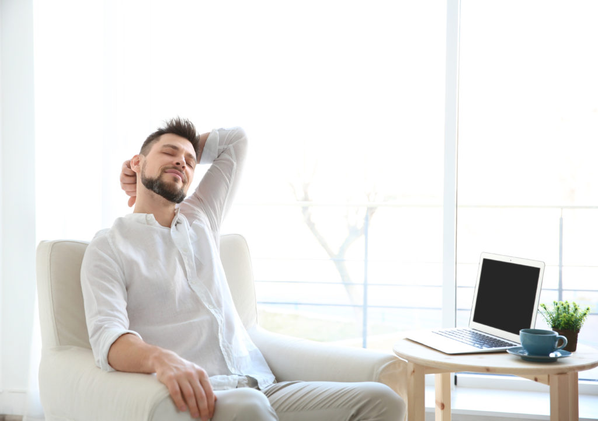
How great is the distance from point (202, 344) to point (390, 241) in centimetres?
274

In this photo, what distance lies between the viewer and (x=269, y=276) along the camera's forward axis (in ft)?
14.0

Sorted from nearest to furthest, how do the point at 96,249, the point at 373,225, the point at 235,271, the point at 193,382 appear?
the point at 193,382
the point at 96,249
the point at 235,271
the point at 373,225

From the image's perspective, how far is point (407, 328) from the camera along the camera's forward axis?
13.0 ft

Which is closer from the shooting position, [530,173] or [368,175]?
[530,173]

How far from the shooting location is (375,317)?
4082 mm

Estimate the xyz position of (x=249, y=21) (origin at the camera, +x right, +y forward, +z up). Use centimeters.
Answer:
(-27, 298, 101)

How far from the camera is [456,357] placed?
5.13 ft

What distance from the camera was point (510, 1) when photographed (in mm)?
2629

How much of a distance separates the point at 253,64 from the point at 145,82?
0.65 m

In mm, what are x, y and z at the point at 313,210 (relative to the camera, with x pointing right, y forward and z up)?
(107, 4164, 0)

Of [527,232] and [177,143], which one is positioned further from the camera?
[527,232]

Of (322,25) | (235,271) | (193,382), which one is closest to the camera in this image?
(193,382)

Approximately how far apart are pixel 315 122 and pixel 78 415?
275cm

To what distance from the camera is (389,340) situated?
12.6 ft

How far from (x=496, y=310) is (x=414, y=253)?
2217 millimetres

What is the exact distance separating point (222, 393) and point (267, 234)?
290 cm

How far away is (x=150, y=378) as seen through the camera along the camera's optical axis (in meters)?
1.22

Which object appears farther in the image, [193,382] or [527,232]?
[527,232]

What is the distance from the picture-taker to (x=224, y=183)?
1.92 meters

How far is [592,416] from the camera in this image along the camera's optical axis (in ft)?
7.30

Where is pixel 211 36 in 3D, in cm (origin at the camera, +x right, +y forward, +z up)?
(-45, 284, 89)

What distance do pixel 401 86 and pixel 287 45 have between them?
2.74 ft
